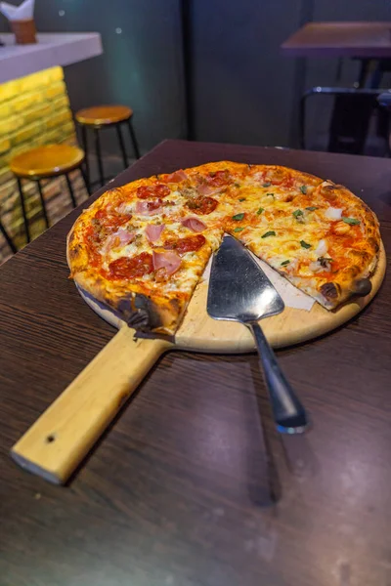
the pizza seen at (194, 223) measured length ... 33.9 centimetres
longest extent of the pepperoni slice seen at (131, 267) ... 4.7 centimetres
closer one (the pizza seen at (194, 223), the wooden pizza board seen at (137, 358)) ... The wooden pizza board
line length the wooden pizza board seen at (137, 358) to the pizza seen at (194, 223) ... 23.2 centimetres
